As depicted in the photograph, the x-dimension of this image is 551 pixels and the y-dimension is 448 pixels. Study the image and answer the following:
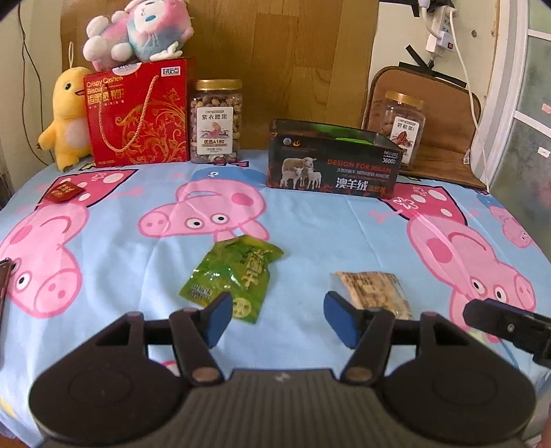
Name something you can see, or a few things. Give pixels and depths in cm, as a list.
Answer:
- blue pig-print cloth (303, 220): 31.3 cm
- green snack packet (231, 276): 22.1 cm
- small red packet (64, 192): 32.1 cm
- open black box (333, 160): 35.1 cm
- red gift box (137, 113): 37.9 cm
- nut jar (216, 121): 40.7 cm

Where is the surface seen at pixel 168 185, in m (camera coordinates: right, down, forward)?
(-0.161, -0.058, 0.361)

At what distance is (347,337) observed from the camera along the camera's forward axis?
0.102 m

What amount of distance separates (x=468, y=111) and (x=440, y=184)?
11.65 inches

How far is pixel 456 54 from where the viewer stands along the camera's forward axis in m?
0.439

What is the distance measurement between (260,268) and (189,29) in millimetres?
427

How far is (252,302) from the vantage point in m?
0.209

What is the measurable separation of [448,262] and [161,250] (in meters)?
0.335

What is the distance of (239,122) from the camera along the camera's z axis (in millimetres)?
433

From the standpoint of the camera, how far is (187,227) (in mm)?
284

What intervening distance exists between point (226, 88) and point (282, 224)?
0.262 m

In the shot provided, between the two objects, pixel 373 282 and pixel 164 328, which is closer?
pixel 164 328

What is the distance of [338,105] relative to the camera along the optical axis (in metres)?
0.539

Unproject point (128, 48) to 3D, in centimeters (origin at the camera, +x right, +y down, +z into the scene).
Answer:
(-25.9, -31.1, 32.0)

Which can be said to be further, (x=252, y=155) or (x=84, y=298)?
(x=252, y=155)

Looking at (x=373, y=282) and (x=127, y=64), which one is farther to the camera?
(x=127, y=64)

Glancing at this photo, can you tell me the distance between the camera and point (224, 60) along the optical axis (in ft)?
1.508

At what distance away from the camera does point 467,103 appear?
1.652 feet
